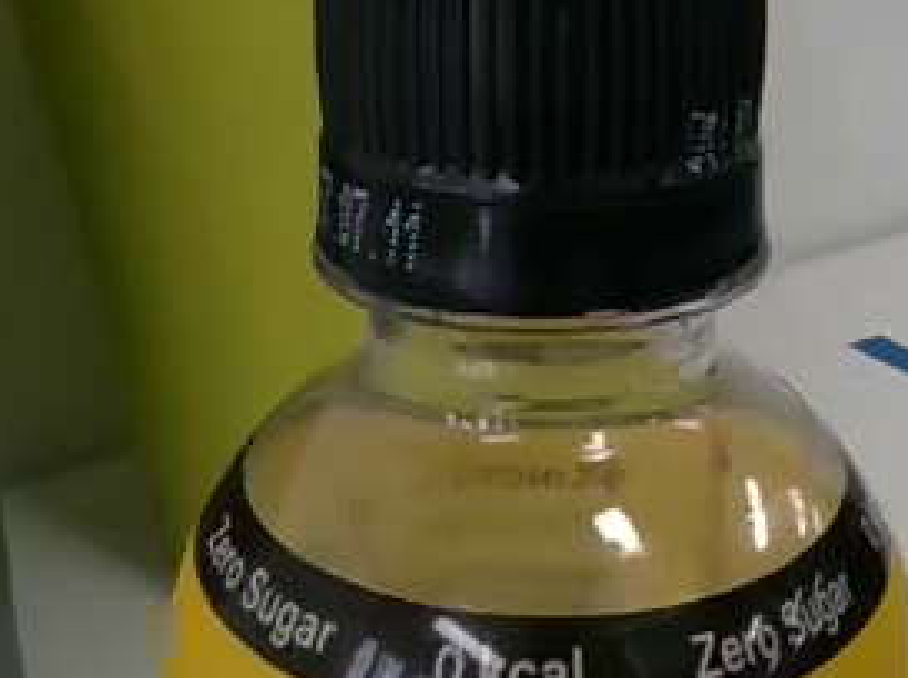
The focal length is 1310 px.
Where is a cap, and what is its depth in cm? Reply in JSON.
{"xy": [477, 111], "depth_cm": 8.0}
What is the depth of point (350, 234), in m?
0.088
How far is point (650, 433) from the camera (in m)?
0.092
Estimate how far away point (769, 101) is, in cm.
58.9
